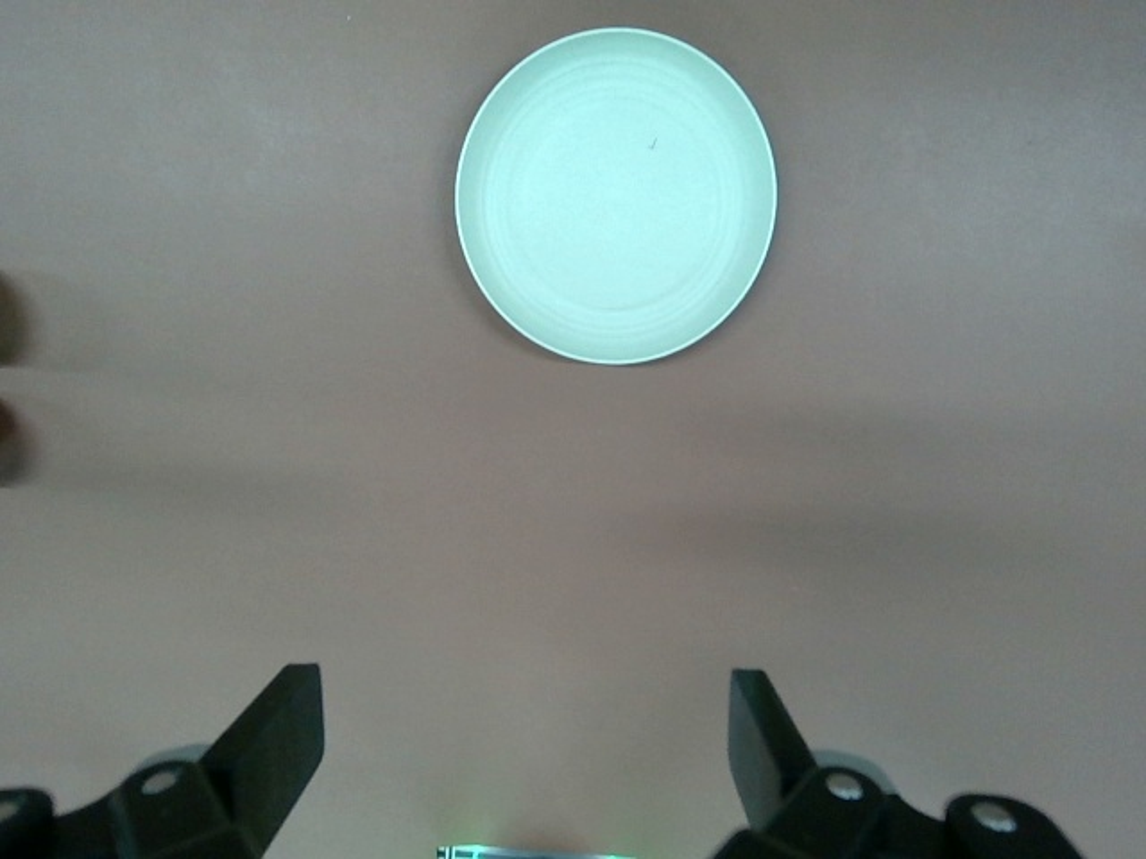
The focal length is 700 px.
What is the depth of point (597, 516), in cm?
57.0
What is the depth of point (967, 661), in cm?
60.1
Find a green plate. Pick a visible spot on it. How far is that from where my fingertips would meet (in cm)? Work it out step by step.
Where the fingertips would meet: pixel (532, 684), depth ≈ 16.4 cm
Green plate: pixel (615, 195), depth ≈ 50.2 cm
Ahead = object depth - fingertip depth = 50.2 - 16.4 = 33.8 cm
Right of the fingertips ≈ 3.8 cm
Down from the fingertips ≈ -23.1 cm
Straight-line distance = √(ahead² + right² + down²) = √(33.8² + 3.8² + (-23.1)²) = 41.1 cm
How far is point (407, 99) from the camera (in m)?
0.488
